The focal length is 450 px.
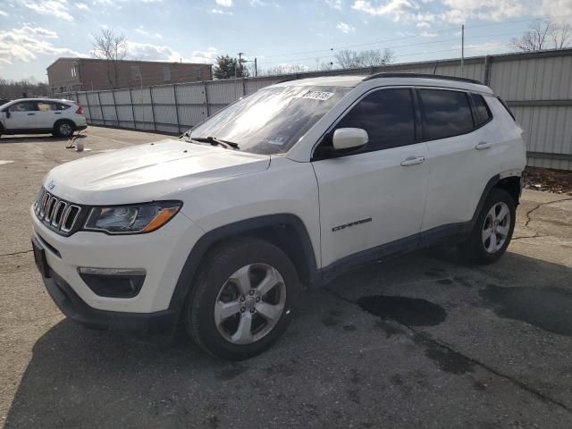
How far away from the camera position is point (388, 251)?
3586 millimetres

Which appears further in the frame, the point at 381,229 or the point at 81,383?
the point at 381,229

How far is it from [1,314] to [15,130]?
18.6 meters

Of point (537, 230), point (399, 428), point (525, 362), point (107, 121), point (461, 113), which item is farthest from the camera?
point (107, 121)

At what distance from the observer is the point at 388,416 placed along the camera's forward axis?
8.03 ft

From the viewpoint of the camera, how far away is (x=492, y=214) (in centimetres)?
455

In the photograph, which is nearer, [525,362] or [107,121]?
[525,362]

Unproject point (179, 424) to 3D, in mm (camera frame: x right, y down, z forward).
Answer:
(-565, 1114, 2385)

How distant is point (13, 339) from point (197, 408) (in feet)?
5.34

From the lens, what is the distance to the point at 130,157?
3318 millimetres

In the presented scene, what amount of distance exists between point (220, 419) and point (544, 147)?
967 cm

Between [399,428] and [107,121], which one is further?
[107,121]

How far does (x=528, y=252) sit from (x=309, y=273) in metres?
3.20

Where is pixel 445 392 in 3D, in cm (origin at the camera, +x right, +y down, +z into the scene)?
(93, 104, 264)

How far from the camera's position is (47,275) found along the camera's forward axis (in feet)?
9.52

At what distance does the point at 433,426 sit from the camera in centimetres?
237

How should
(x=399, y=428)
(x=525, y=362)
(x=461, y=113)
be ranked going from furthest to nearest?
(x=461, y=113) > (x=525, y=362) > (x=399, y=428)

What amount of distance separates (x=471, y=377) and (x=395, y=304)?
1.04 meters

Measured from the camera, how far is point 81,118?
2017 cm

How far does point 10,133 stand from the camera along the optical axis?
19141 mm

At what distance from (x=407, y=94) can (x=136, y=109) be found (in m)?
25.7

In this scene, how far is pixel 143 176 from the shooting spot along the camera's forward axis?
2.70 metres

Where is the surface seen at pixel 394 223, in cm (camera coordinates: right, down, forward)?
(86, 7, 355)
